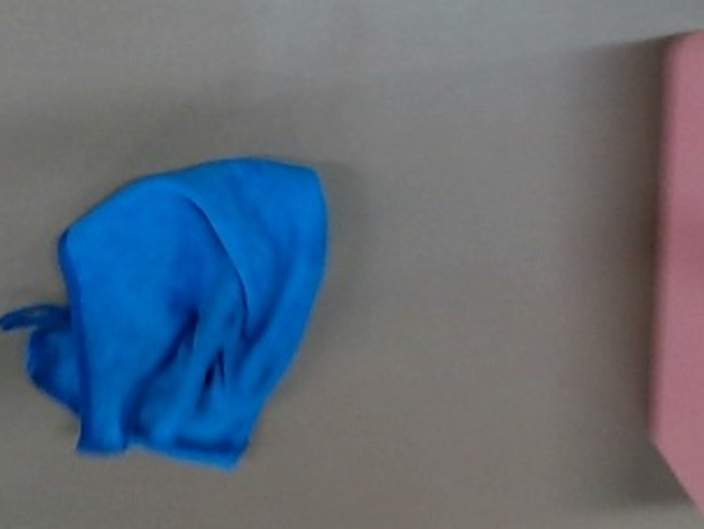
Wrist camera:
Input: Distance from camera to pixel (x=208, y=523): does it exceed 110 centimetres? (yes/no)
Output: no
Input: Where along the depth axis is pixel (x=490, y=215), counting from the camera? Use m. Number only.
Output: 0.44
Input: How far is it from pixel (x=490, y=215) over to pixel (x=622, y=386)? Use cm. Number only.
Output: 12
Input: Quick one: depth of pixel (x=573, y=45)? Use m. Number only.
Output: 0.42
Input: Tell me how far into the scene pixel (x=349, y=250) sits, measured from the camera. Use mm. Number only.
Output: 440
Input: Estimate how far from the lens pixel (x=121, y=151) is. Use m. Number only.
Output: 0.42
